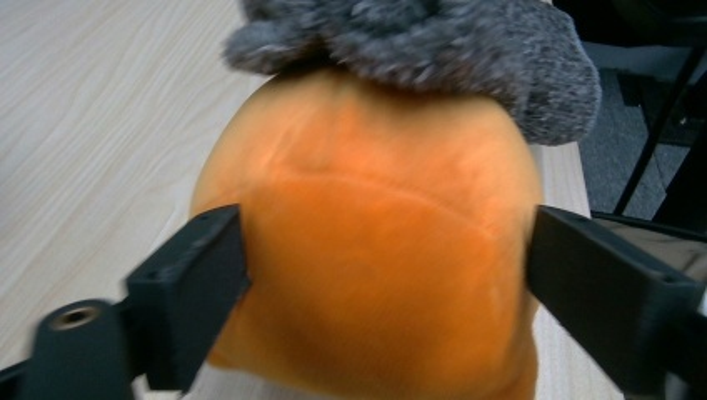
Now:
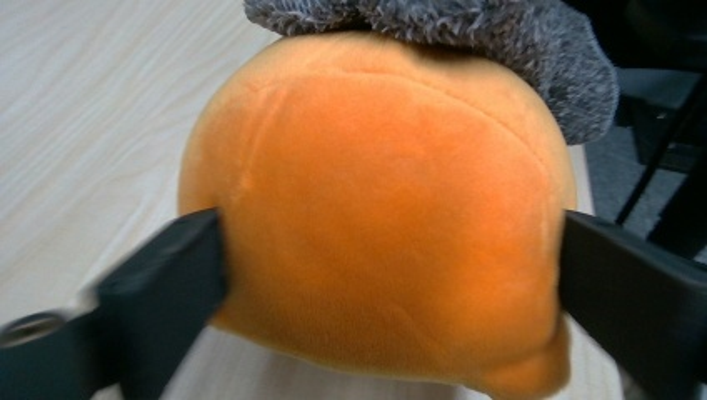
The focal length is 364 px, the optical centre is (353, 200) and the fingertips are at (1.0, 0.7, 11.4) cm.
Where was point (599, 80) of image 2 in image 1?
[581, 82]
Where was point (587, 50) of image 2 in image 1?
[569, 51]
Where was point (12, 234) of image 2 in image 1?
[68, 242]
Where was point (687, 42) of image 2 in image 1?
[671, 25]
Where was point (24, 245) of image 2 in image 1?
[79, 252]
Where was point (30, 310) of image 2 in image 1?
[79, 299]
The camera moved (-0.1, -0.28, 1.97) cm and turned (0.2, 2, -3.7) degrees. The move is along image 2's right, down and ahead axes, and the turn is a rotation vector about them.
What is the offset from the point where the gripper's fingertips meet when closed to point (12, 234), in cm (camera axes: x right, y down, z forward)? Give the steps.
In image 1: (68, 242)
Lens distortion: small
Corrected for the turn = (68, 242) rotated by (-0.2, -2, 3.7) degrees = (45, 225)
Shift in x = 45 - 12 = 33 px
Pixels from centre = 45 - 353 = -308 px
Depth = (focal length × move right - pixels from centre × move ahead) / shift = (364 × (-0.1) - (-308) × 1.97) / 33 = (-36.4 - (-606.76)) / 33 = 570.36 / 33 = 17.3 cm
Right of the camera ≈ -16.4 cm
Down from the camera ≈ 1.6 cm
Offset = (right, down, depth) - fingertips = (-16.4, 1.6, 17.3) - (1.0, 0.7, 11.4) = (-17.4, 0.9, 5.9) cm
Between the fingers? no
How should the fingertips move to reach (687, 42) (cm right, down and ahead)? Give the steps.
In image 1: (671, 25)
Lens distortion: small
Corrected for the turn = (671, 25) rotated by (-0.2, -2, 3.7) degrees = (659, 52)
Shift in x = 659 - 687 = -28 px
Pixels from centre = 659 - 353 = 306 px
Depth = (focal length × move right - pixels from centre × move ahead) / shift = (364 × (-0.1) - 306 × 1.97) / (-28) = (-36.4 - 602.82) / (-28) = -639.22 / (-28) = 22.8 cm
Right of the camera ≈ 21.1 cm
Down from the camera ≈ -10.0 cm
Offset = (right, down, depth) - fingertips = (21.1, -10.0, 22.8) - (1.0, 0.7, 11.4) = (20.1, -10.7, 11.4) cm
Between the fingers? no
